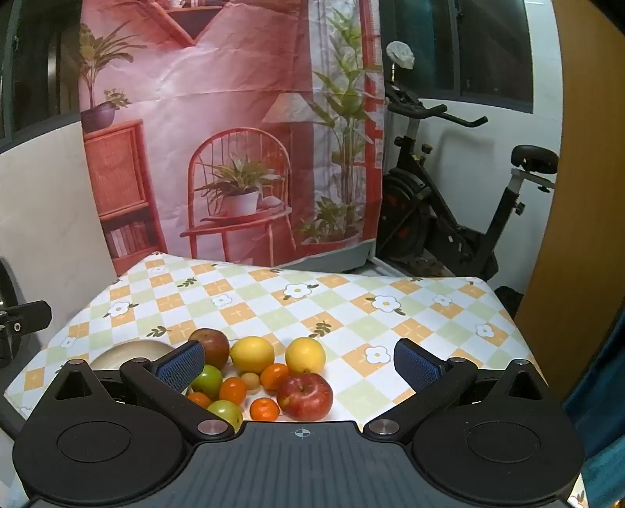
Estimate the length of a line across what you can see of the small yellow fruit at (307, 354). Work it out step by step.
Physical size ≈ 5.5 cm
Opposite edges: (285, 354), (325, 355)
Size in pixels = √((325 − 285)² + (355 − 354)²) = 40 px
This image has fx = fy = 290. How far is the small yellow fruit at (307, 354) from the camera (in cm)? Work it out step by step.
Depth = focal length × physical size / size in pixels = 290 × 5.5 / 40 = 39.9 cm
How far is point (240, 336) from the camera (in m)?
0.488
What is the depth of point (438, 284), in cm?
60.6
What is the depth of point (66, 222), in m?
0.968
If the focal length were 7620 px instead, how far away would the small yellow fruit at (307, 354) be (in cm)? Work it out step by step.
Depth = focal length × physical size / size in pixels = 7620 × 5.5 / 40 = 1047.8 cm
